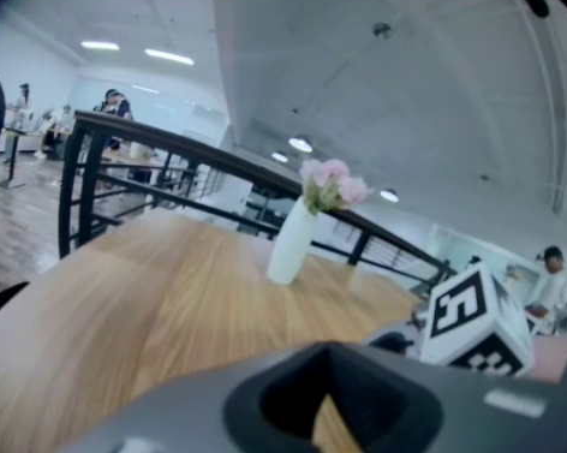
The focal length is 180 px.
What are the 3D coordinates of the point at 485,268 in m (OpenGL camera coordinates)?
(0.156, -0.028, -0.084)

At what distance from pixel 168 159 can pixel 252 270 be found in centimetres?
189.7

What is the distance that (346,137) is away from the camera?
14.663 ft

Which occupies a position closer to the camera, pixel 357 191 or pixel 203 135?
pixel 357 191

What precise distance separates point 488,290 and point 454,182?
558.5 cm

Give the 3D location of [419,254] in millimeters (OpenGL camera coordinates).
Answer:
(1045, -192, -1135)

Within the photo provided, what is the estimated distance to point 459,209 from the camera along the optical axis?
3938 mm

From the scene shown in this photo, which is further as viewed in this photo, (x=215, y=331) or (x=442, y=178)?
(x=442, y=178)

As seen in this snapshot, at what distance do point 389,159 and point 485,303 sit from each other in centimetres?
541.6

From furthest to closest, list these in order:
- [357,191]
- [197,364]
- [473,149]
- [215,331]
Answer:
[473,149]
[357,191]
[215,331]
[197,364]

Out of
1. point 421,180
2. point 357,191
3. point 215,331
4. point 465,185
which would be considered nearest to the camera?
point 215,331

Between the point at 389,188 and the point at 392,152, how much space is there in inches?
59.71

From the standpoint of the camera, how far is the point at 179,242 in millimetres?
430

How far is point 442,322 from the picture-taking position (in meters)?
0.09

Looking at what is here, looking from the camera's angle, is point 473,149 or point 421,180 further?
point 421,180

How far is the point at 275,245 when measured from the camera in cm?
40.9

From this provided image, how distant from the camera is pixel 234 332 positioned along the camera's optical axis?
22.3 cm

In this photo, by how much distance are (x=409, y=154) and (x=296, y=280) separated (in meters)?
4.87

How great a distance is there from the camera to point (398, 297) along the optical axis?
2.020 ft

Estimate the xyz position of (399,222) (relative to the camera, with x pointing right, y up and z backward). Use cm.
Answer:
(385.4, 21.7, -530.4)

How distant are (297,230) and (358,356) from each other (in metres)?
0.32

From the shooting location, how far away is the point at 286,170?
6.83 m

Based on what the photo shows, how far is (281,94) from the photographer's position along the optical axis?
3819mm
